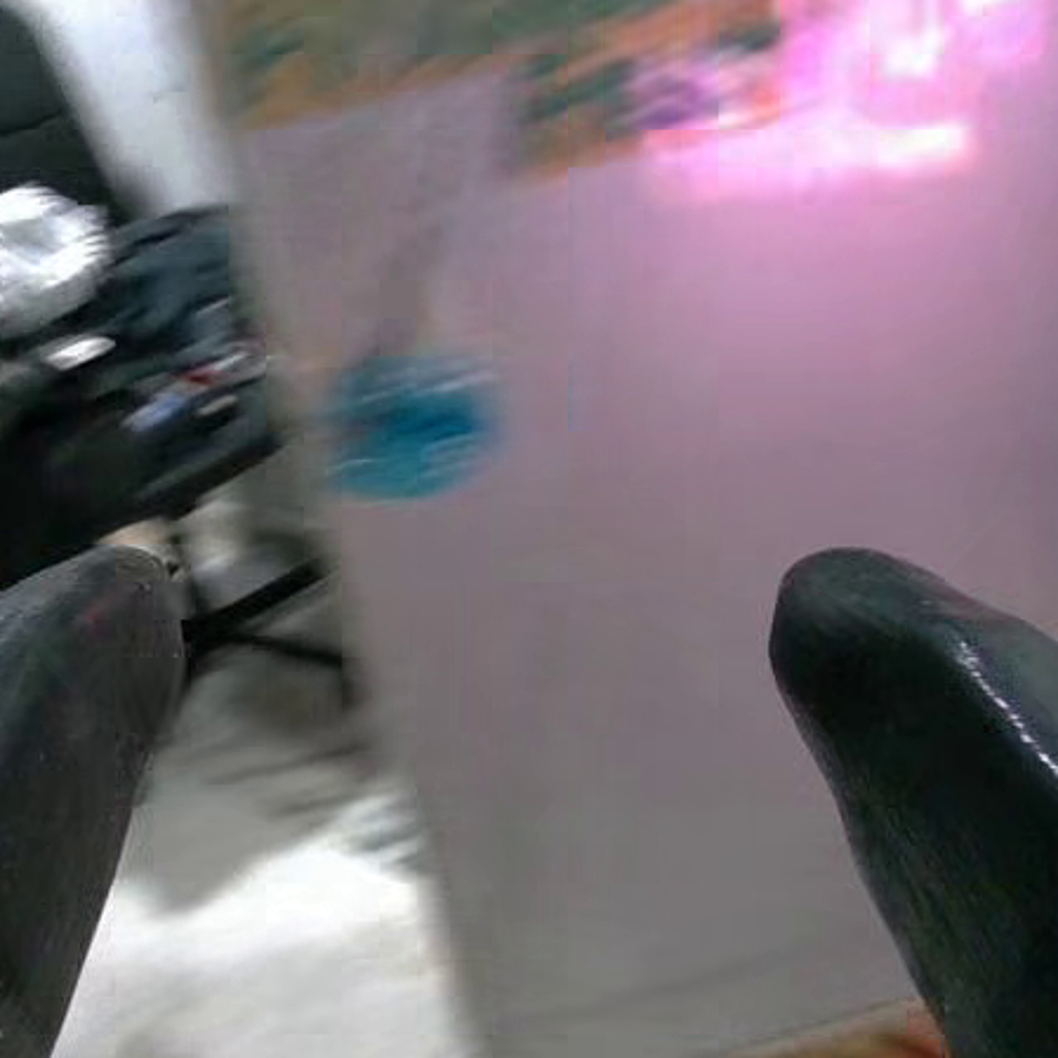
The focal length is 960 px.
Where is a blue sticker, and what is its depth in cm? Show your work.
Location: (413, 415)
Opposite edges: (333, 425), (498, 425)
Apparent size = 498 - 333 = 165 px
Actual size ≈ 7.2 cm
Depth = focal length * actual size / apparent size = 960 * 7.2 / 165 = 41.9 cm
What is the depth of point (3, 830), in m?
0.064
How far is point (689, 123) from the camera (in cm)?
37.7
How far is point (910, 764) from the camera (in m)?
0.077
